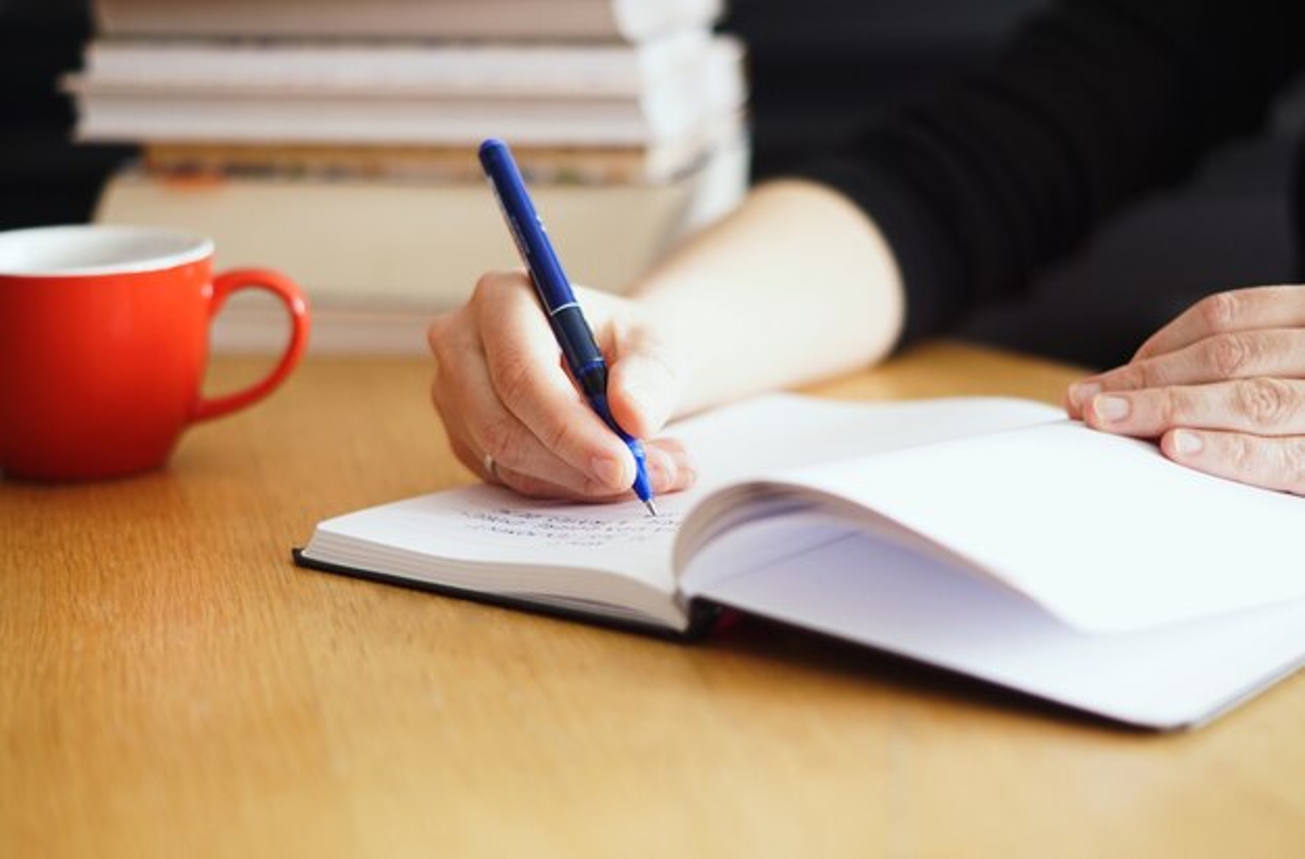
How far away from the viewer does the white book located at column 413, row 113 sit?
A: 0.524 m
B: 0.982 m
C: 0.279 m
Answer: B: 0.982 m
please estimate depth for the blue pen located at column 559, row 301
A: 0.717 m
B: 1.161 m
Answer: A: 0.717 m
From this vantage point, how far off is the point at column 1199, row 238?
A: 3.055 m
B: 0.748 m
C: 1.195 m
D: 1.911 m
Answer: C: 1.195 m
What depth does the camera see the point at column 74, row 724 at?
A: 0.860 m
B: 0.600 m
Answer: B: 0.600 m
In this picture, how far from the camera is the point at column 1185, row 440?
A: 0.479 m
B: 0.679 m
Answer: B: 0.679 m
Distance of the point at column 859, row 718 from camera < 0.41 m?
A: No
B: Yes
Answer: A: No
